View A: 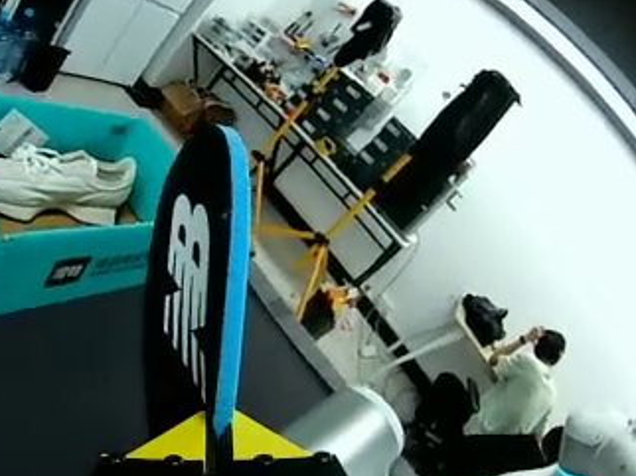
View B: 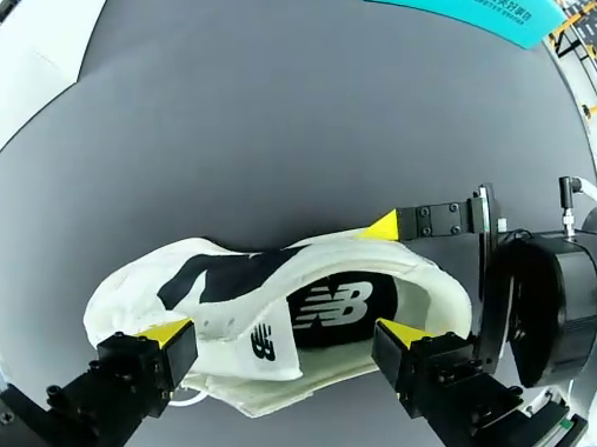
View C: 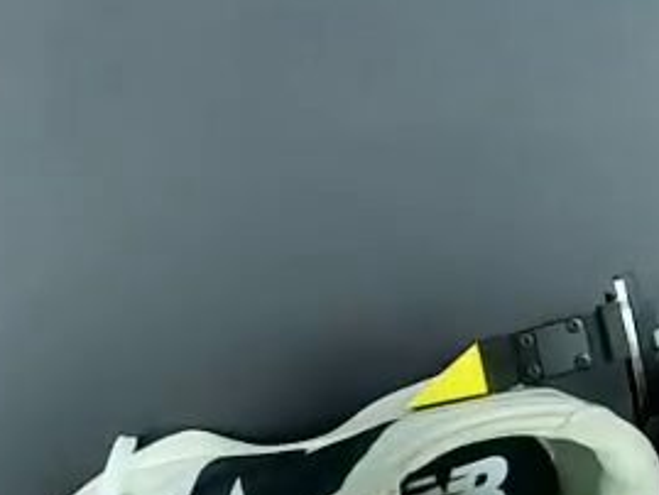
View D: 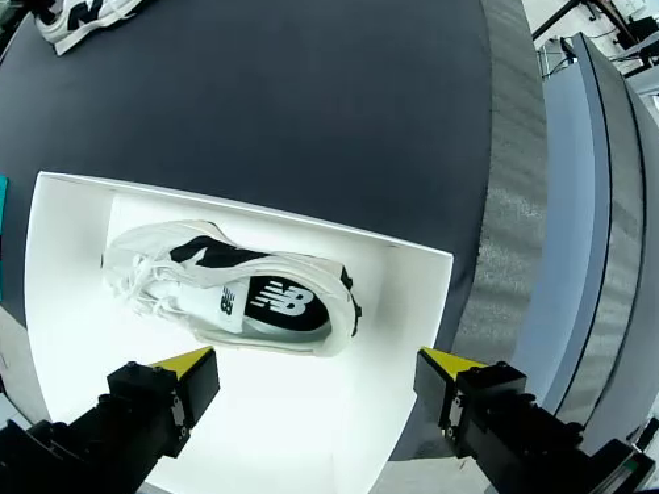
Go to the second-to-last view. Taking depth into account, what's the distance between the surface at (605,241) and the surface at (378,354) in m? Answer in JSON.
{"value_m": 0.15}
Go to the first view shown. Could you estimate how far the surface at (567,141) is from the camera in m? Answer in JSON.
{"value_m": 2.54}
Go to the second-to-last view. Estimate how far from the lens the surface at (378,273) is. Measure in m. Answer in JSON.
{"value_m": 0.25}
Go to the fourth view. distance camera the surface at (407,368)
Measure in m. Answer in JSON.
{"value_m": 0.20}
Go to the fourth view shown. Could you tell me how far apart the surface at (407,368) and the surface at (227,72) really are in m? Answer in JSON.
{"value_m": 0.39}
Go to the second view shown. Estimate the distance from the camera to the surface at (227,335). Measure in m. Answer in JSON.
{"value_m": 0.10}
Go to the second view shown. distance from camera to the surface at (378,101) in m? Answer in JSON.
{"value_m": 0.21}
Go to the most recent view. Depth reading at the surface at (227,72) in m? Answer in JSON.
{"value_m": 0.29}
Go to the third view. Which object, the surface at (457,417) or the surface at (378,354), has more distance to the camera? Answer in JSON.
{"value": "surface at (378,354)"}
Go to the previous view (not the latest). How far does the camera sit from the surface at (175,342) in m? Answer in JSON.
{"value_m": 0.24}
